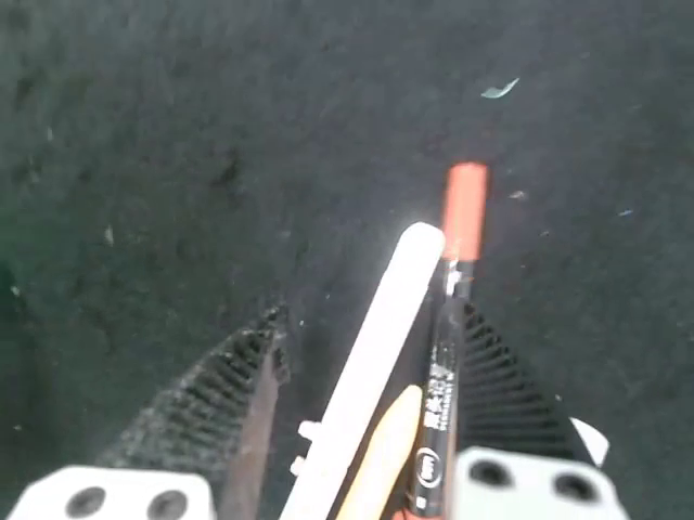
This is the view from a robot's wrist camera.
what is distance of the stationery at pixel [463, 212] to the camera
0.140 m
what is distance of the spot at pixel [333, 251] to the camera
0.144 m
what is distance of the spot at pixel [631, 57] to the camera
0.140 m
what is distance of the spot at pixel [198, 234] to the camera
0.142 m
what is distance of the spot at pixel [152, 132] to the camera
0.138 m
what is distance of the spot at pixel [46, 397] to the camera
0.148 m
how far away is the spot at pixel [388, 341] from the camera in this shot
0.139 m
